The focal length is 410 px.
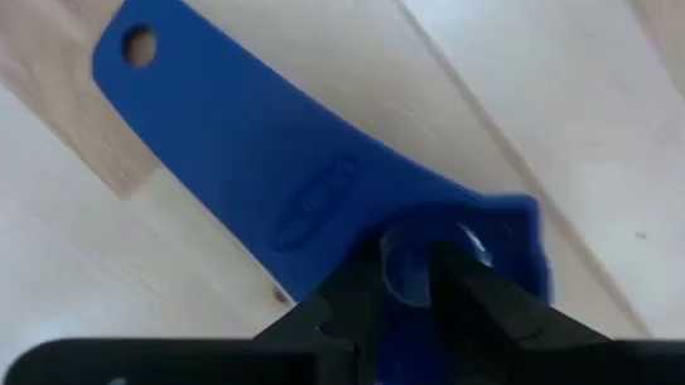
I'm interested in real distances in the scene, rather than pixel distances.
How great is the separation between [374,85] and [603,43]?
5.9 cm

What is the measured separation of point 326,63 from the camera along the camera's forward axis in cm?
10.3

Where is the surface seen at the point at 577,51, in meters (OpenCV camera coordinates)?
(0.060, -0.036, 0.100)

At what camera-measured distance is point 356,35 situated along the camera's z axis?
0.333 ft

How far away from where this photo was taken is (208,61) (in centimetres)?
9.7

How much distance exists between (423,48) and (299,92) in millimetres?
33

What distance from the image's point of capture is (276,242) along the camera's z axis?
0.10 meters

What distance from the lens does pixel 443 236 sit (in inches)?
3.84

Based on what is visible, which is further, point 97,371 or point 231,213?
point 231,213

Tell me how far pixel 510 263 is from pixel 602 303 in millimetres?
45

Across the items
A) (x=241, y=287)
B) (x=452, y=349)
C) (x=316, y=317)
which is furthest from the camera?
(x=241, y=287)

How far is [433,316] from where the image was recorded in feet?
0.34

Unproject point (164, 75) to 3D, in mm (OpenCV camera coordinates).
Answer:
(-42, -28, 100)

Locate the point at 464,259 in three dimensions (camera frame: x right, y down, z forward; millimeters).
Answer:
(27, 15, 91)

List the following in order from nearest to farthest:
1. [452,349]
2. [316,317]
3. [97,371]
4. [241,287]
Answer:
1. [97,371]
2. [316,317]
3. [452,349]
4. [241,287]

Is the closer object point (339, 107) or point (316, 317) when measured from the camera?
point (316, 317)

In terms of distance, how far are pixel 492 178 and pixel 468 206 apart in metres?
0.02

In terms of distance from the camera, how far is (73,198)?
11.4cm

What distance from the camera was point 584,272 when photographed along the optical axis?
0.377 ft

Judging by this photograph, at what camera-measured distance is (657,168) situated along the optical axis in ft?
0.35

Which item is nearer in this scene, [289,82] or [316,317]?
[316,317]

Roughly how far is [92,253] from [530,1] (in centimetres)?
13.3

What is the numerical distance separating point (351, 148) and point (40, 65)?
0.08m
